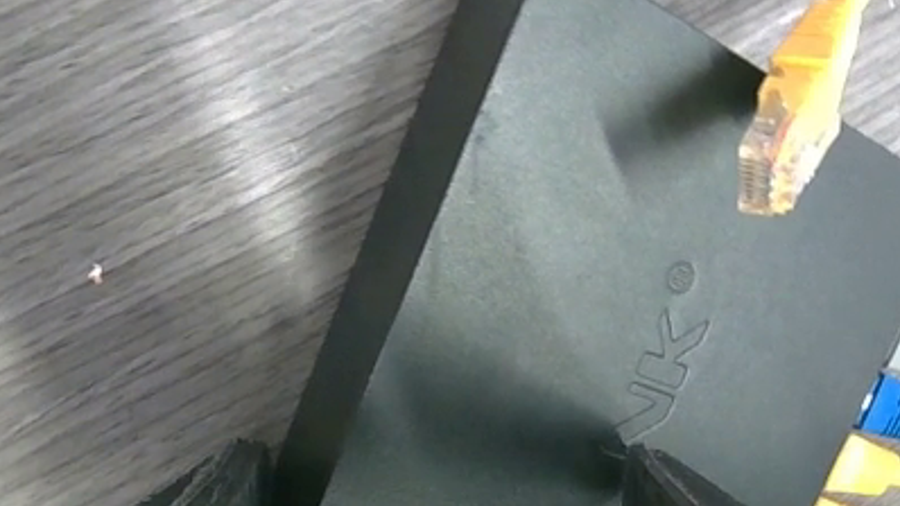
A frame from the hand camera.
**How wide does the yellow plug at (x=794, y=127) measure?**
The yellow plug at (x=794, y=127): about 13 millimeters.

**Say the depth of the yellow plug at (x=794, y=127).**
That's 125 millimeters.

